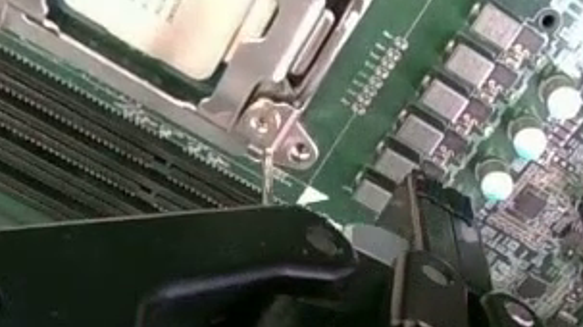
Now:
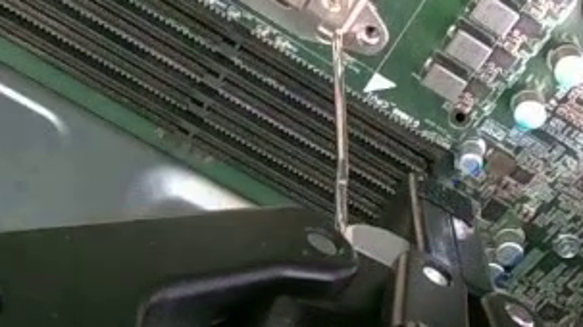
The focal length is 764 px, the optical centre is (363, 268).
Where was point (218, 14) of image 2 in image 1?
[149, 133]
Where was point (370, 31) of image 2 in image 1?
[300, 148]
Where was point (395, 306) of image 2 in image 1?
on the gripper
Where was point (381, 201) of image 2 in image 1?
hidden
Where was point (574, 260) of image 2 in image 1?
out of view
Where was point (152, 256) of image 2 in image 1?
on the gripper
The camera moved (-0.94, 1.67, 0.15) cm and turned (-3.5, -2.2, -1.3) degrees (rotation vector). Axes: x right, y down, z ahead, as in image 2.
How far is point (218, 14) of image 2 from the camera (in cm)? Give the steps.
In image 1: (149, 133)
Lens distortion: small
Without the rotation = (149, 133) rotated by (3.5, 2.2, 1.3) degrees = (181, 81)
Disparity in y = 81 - 14 = 67 px
Pixels from centre = 81 - 268 = -187 px
Depth = (focal length × move down - pixels from centre × move ahead) / disparity = (764 × 1.67 - (-187) × 0.15) / 67 = (1275.88 - (-28.05)) / 67 = 1303.93 / 67 = 19.5 cm
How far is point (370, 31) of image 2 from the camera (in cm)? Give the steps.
In image 1: (300, 148)
Lens distortion: small
Without the rotation = (300, 148) rotated by (3.5, 2.2, 1.3) degrees = (332, 99)
Disparity in y = 99 - 31 = 68 px
Pixels from centre = 99 - 268 = -169 px
Depth = (focal length × move down - pixels from centre × move ahead) / disparity = (764 × 1.67 - (-169) × 0.15) / 68 = (1275.88 - (-25.35)) / 68 = 1301.23 / 68 = 19.1 cm
